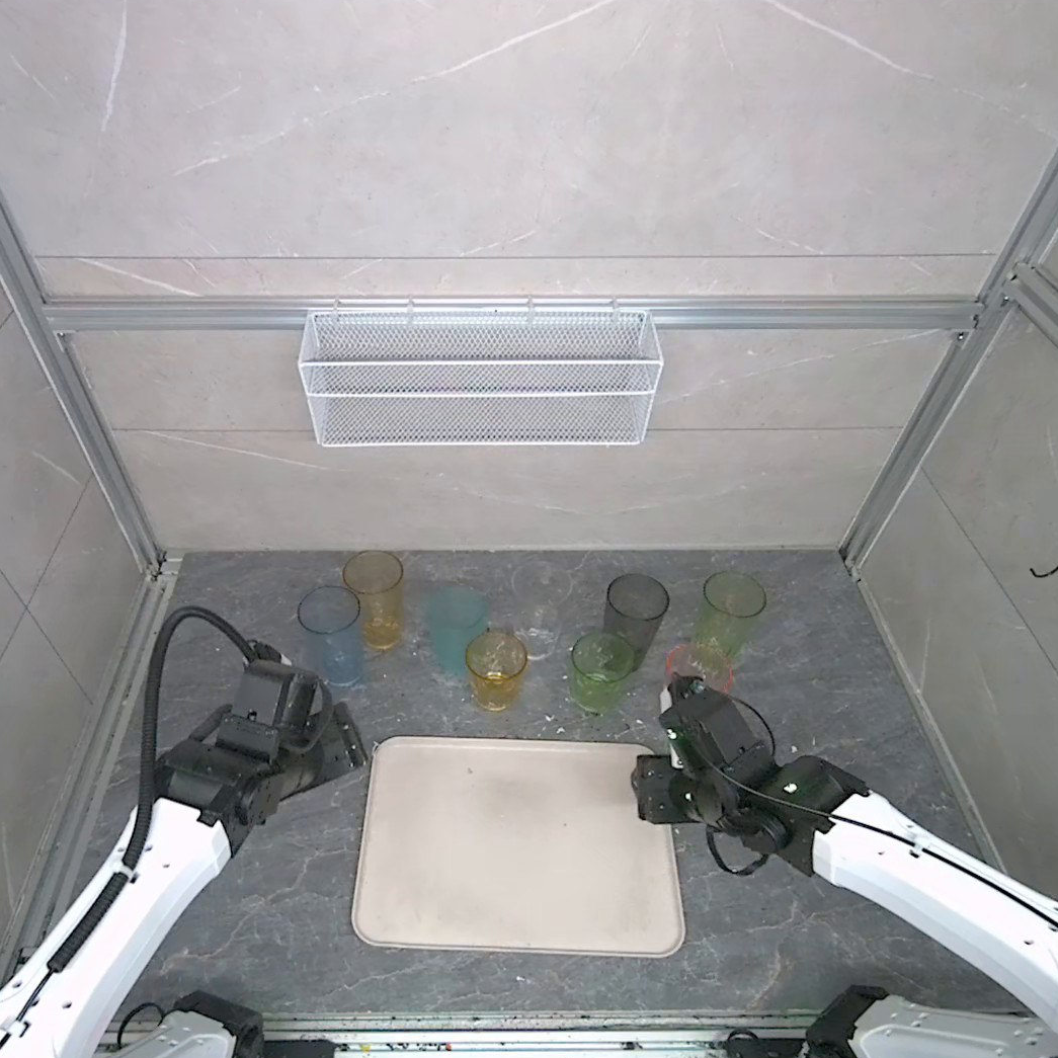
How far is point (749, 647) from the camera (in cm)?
112.0
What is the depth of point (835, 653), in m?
1.11
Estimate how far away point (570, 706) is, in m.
1.05
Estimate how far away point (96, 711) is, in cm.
109.5
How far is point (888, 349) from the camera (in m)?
1.00
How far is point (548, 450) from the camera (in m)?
1.12
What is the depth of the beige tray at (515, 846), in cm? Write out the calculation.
Real size ≈ 39.3 cm
Opposite edges: (356, 846), (674, 846)
Size in pixels = 674 - 356 = 318 px
Focal length ≈ 740 px
Distance from the camera = focal length · real size / size in pixels = 740 · 39.3 / 318 = 91.5 cm
